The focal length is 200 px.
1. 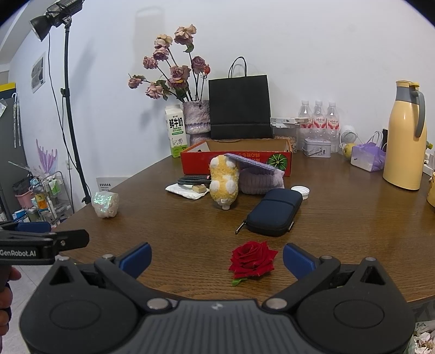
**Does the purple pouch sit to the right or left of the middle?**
Right

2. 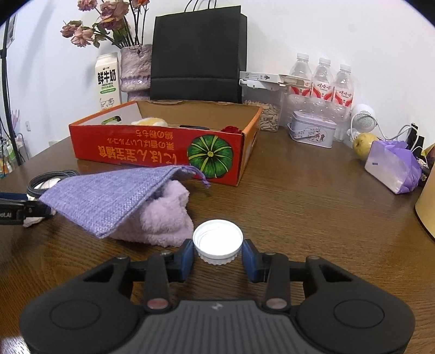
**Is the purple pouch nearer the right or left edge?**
Left

